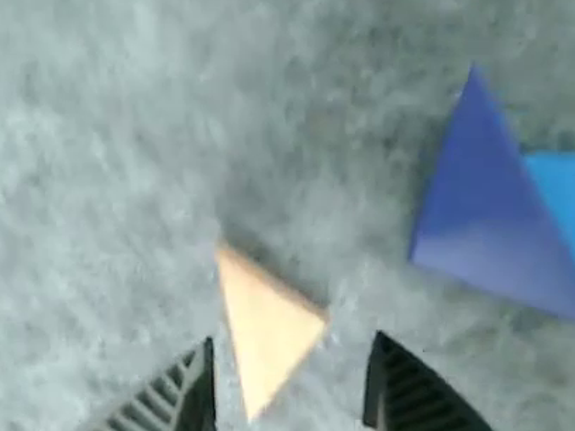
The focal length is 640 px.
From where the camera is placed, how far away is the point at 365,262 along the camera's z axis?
16.3 centimetres

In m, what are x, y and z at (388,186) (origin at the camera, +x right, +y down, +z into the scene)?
(0.025, -0.007, 0.160)

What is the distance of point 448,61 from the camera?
156 millimetres

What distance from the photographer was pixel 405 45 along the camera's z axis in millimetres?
156

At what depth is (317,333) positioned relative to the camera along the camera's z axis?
0.157 m

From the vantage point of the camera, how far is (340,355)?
0.166 m

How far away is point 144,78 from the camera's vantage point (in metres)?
0.155

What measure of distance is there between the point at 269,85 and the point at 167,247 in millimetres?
47

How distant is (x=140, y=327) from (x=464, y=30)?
4.26 inches

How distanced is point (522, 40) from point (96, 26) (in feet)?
0.329

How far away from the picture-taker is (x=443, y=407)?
0.336 ft

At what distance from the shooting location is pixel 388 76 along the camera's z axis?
15.6 cm

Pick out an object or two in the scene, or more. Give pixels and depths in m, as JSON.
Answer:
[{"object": "dark blue triangle", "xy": [488, 206], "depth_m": 0.147}, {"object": "tan triangle", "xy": [262, 326], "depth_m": 0.157}]

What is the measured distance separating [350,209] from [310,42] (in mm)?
41

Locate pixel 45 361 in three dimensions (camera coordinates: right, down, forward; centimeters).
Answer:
(-6.5, 3.9, 16.8)
